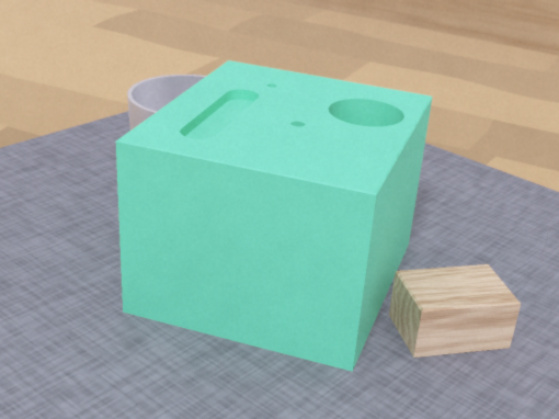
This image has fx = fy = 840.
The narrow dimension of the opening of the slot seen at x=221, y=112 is 1.3 centimetres.
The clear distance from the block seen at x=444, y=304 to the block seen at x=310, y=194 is 0.4 centimetres.
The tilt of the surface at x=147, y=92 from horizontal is 88 degrees.
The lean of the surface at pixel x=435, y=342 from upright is 0 degrees.
